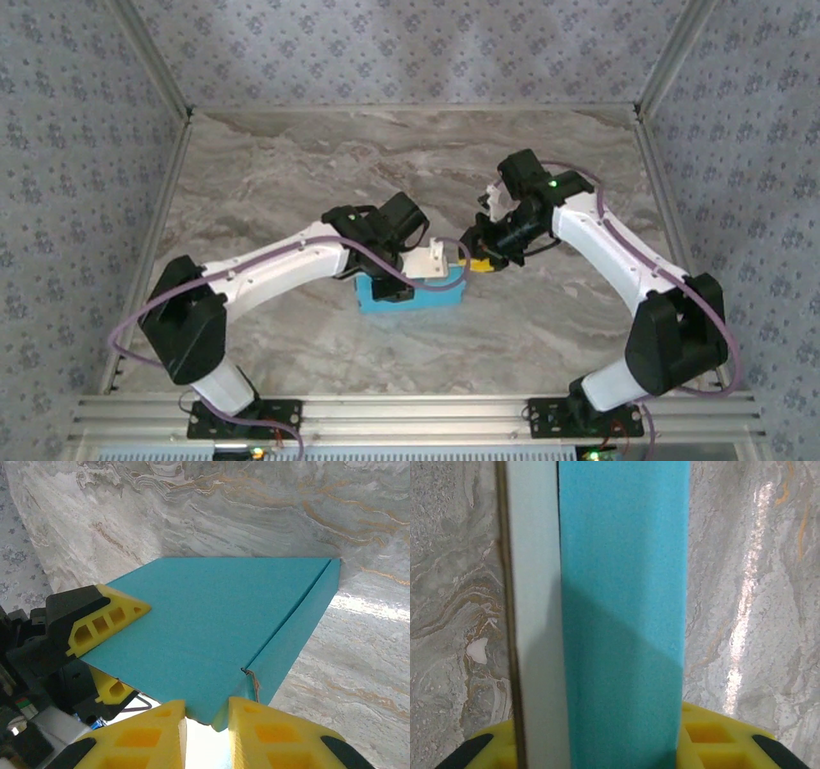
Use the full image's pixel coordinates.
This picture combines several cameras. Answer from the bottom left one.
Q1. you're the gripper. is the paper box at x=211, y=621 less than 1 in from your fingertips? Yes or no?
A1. no

